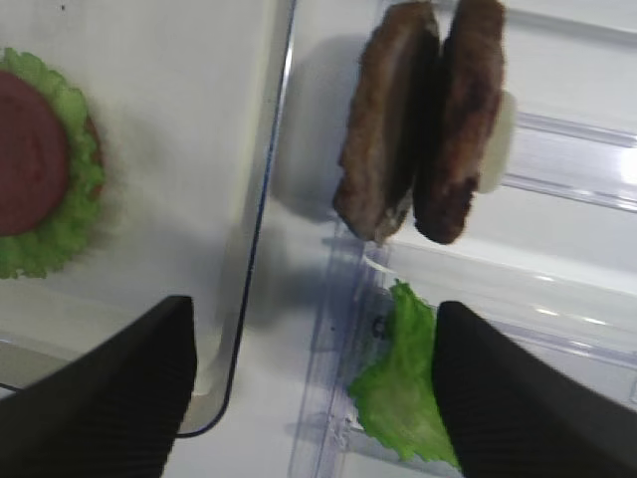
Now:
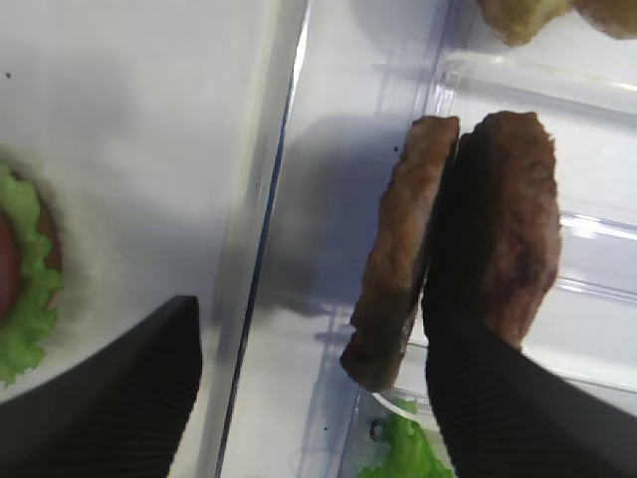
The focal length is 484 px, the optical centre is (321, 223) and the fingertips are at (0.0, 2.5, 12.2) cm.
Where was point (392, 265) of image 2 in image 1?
[369, 104]
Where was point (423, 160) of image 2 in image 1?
[394, 22]
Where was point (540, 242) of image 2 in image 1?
[486, 71]
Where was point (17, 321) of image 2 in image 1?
[65, 213]
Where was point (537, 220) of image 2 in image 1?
[484, 55]
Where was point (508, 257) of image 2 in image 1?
[461, 89]
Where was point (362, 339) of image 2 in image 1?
[347, 178]
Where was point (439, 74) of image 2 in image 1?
out of view
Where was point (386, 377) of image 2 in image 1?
[370, 210]
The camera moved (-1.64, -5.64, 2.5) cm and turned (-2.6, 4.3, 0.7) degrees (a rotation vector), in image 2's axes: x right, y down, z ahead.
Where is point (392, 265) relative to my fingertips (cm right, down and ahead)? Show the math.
In image 1: (369, 104)
Lens distortion: small
Corrected for the turn = (369, 104) rotated by (2.6, -4.3, -0.7) degrees = (331, 81)
Disparity in y = 81 - 265 = -184 px
Pixels from centre = 81 - 223 = -142 px
Depth = (focal length * move down - pixels from centre * move ahead) / disparity = (484 * (-5.64) - (-142) * 2.5) / (-184) = (-2729.76 - (-355)) / (-184) = -2374.76 / (-184) = 12.9 cm
Right of the camera = (x - centre x) * depth / focal length = (392 - 321) * 12.9 / 484 = 1.9 cm
Down from the camera = (y - centre y) * depth / focal length = (265 - 223) * 12.9 / 484 = 1.1 cm
Offset = (right, down, depth) - fingertips = (1.9, 1.1, 12.9) - (0.0, 2.5, 12.2) = (1.9, -1.4, 0.7) cm
Between the fingers? maybe
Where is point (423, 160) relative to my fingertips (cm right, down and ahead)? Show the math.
In image 1: (394, 22)
Lens distortion: small
Corrected for the turn = (394, 22) rotated by (2.6, -4.3, -0.7) degrees = (356, -3)
Disparity in y = -3 - 160 = -163 px
Pixels from centre = -3 - 223 = -226 px
Depth = (focal length * move down - pixels from centre * move ahead) / disparity = (484 * (-5.64) - (-226) * 2.5) / (-163) = (-2729.76 - (-565)) / (-163) = -2164.76 / (-163) = 13.3 cm
Right of the camera = (x - centre x) * depth / focal length = (423 - 321) * 13.3 / 484 = 2.8 cm
Down from the camera = (y - centre y) * depth / focal length = (160 - 223) * 13.3 / 484 = -1.7 cm
Offset = (right, down, depth) - fingertips = (2.8, -1.7, 13.3) - (0.0, 2.5, 12.2) = (2.8, -4.2, 1.1) cm
Between the fingers? no
